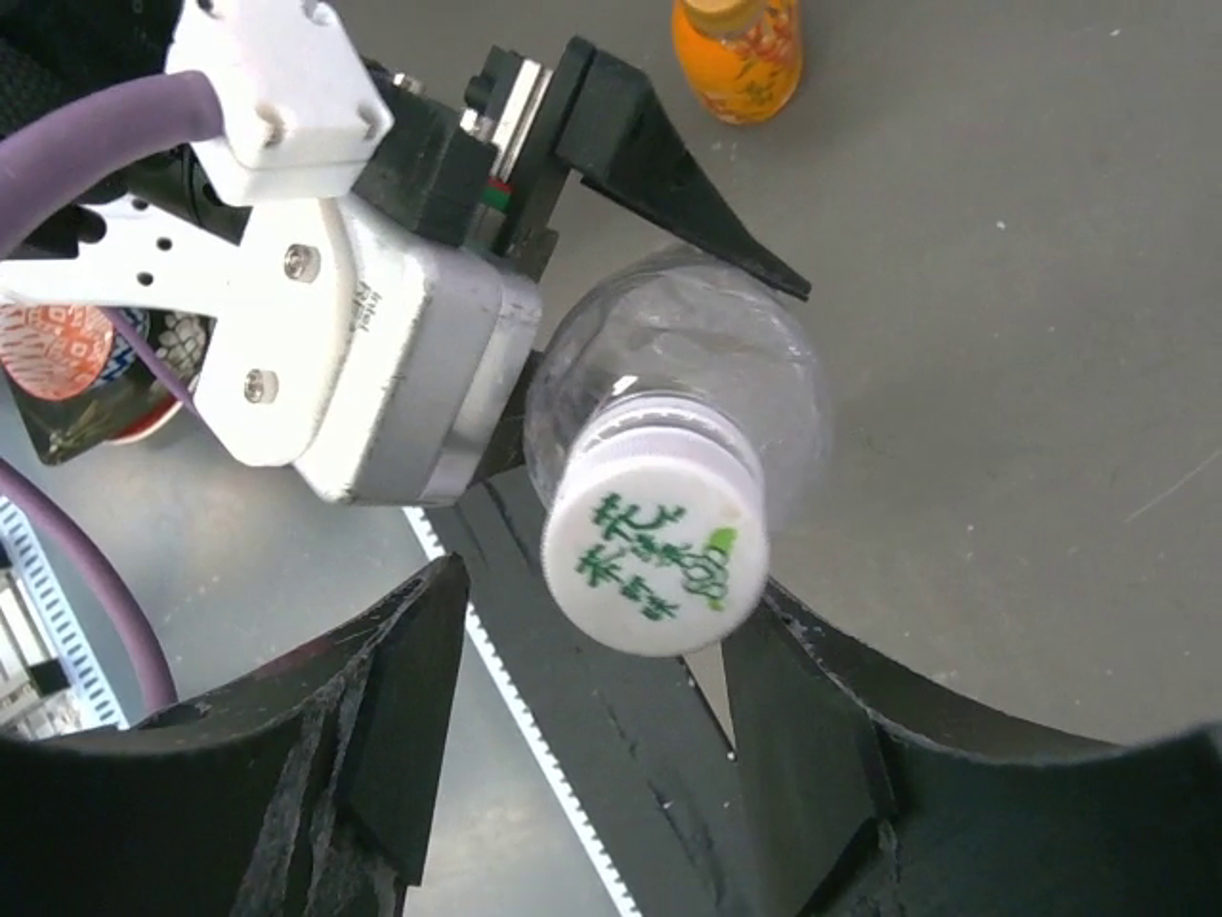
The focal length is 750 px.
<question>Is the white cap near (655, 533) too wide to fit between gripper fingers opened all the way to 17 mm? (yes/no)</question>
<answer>yes</answer>
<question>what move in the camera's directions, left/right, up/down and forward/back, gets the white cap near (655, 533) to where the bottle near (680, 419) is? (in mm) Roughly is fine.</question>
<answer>4 right, 15 up and 13 forward</answer>
